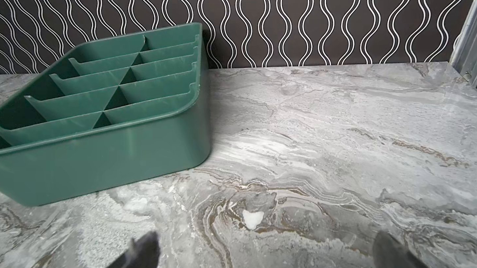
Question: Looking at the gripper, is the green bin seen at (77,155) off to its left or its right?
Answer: Left.

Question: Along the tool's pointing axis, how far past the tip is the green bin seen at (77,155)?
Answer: 12.6 cm.

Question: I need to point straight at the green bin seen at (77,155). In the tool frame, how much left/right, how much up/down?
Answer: 18.9 cm to the left / 4.2 cm down.

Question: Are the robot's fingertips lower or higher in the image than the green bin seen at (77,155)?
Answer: Lower.

